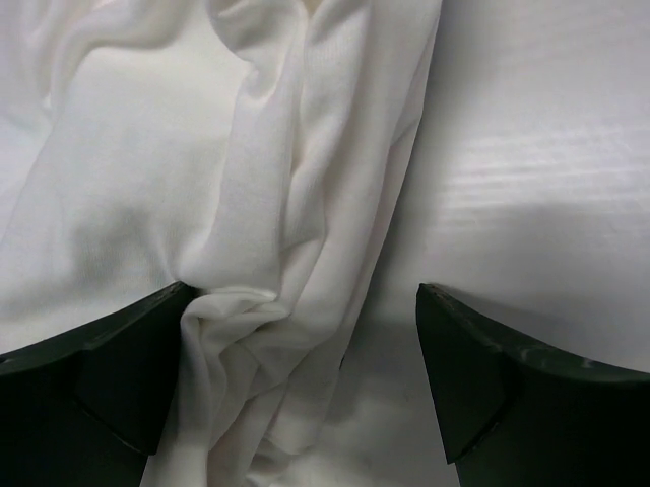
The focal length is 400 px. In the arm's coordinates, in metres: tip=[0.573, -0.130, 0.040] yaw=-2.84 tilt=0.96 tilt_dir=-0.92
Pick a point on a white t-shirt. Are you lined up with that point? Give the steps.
White t-shirt: at (152, 152)
Where the gripper would land if lowered vertically: (303, 292)
Offset right in the picture ~ -0.049 m
Offset up in the picture ~ 0.051 m
Picture right, in the arm's axes = (cos(yaw), sin(yaw)) = (cos(-2.84), sin(-2.84)) = (-0.955, -0.297)
Picture up, in the arm's axes = (-sin(yaw), cos(yaw)) = (0.297, -0.955)
Move = offset right * picture right + offset up * picture up = -0.049 * (-0.955, -0.297) + 0.051 * (0.297, -0.955) = (0.062, -0.034) m
New position = tip + move = (0.573, -0.130) + (0.062, -0.034) = (0.635, -0.164) m
Distance to move = sqrt(0.062**2 + (-0.034)**2) = 0.071 m
Lined up (within 0.02 m)? 0.071 >= 0.02, so no
